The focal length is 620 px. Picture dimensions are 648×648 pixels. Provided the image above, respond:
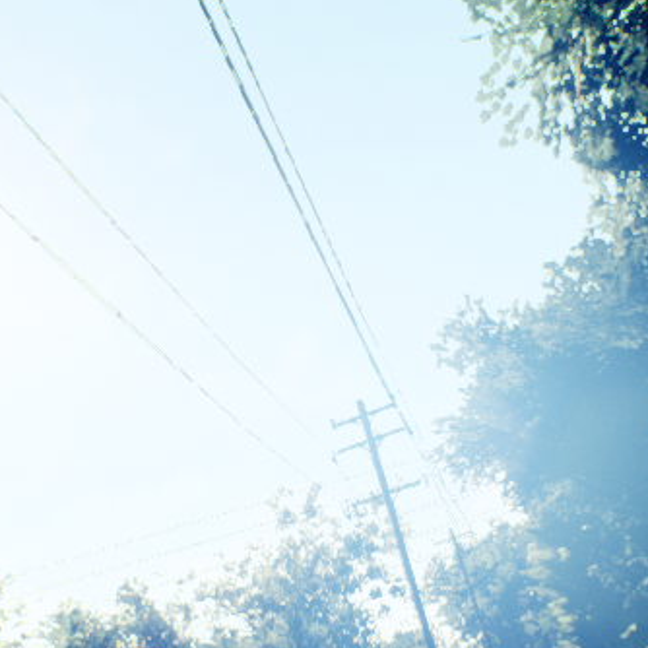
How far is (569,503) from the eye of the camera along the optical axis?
53341 mm

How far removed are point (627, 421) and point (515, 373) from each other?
8191 millimetres

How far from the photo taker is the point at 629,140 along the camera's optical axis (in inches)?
888

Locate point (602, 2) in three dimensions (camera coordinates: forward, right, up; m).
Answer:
(20.00, 8.58, 9.54)

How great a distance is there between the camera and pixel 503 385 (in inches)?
1766

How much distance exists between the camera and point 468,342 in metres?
48.8

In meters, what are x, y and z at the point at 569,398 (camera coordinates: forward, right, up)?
(43.93, 17.99, -5.75)

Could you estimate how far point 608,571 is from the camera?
52.2m

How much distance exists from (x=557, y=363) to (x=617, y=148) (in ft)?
68.6

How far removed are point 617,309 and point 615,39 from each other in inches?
394

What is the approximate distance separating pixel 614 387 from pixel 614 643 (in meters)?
26.1

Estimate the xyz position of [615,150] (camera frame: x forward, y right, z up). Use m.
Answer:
(23.27, 10.79, 6.12)

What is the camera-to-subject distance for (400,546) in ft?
51.2

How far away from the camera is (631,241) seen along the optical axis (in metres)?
24.4

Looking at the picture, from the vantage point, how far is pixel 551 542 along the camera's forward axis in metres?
58.3

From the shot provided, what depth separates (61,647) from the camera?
55.4 meters
